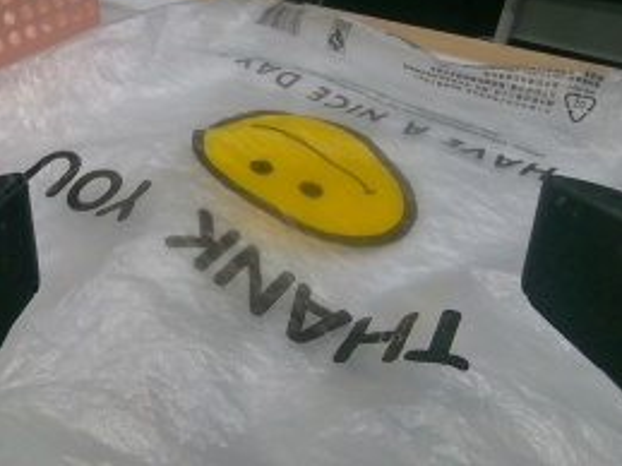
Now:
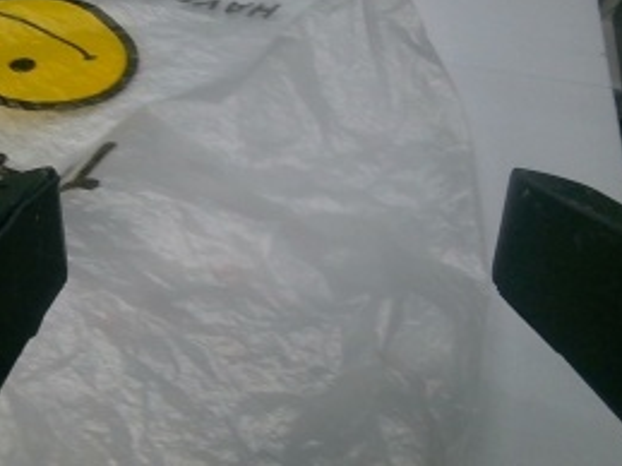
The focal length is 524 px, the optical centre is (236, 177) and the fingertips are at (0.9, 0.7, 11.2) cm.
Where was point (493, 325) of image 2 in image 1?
out of view
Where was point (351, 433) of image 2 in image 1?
out of view
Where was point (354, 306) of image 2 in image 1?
out of view
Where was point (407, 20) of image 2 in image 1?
out of view
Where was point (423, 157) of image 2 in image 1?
out of view
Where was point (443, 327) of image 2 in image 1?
out of view
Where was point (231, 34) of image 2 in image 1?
[509, 192]
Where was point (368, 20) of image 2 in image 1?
out of view
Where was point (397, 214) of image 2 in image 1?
out of view
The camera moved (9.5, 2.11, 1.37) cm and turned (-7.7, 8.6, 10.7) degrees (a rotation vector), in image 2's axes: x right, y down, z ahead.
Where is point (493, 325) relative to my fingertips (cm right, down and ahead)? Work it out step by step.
Match in image 1: out of view, so can't triangulate
Depth by eye ≈ 15.6 cm
Right of the camera = (x - centre x) * depth / focal length = (493 - 236) * 15.6 / 524 = 7.7 cm
Down from the camera = (y - centre y) * depth / focal length = (325 - 177) * 15.6 / 524 = 4.4 cm
Offset = (right, down, depth) - fingertips = (7.7, 4.4, 15.6) - (0.9, 0.7, 11.2) = (6.8, 3.7, 4.4) cm
Between the fingers? no
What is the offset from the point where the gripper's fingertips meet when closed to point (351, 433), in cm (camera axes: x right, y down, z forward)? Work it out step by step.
Match in image 1: out of view, so can't triangulate
Depth by eye ≈ 13.3 cm
Right of the camera = (x - centre x) * depth / focal length = (351 - 236) * 13.3 / 524 = 2.9 cm
Down from the camera = (y - centre y) * depth / focal length = (433 - 177) * 13.3 / 524 = 6.5 cm
Offset = (right, down, depth) - fingertips = (2.9, 6.5, 13.3) - (0.9, 0.7, 11.2) = (2.0, 5.8, 2.1) cm
Between the fingers? no
